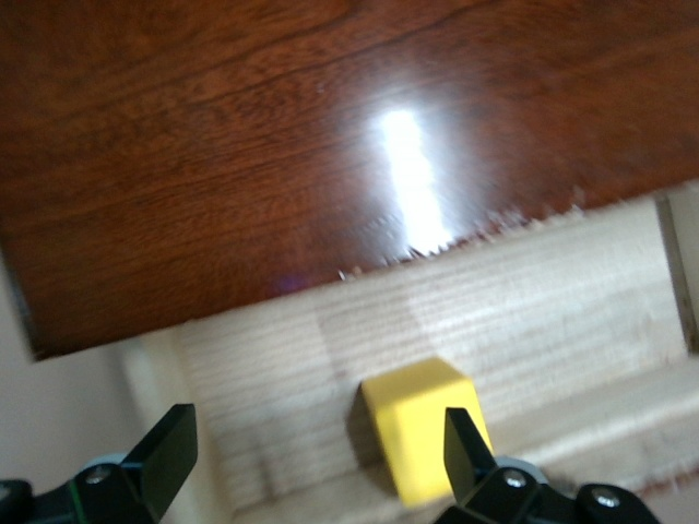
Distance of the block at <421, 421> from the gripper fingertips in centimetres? 5.5 cm
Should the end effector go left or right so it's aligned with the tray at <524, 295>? right
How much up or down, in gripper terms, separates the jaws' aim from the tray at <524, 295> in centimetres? 3.0 cm up
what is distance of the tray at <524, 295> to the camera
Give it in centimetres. 25.4 cm
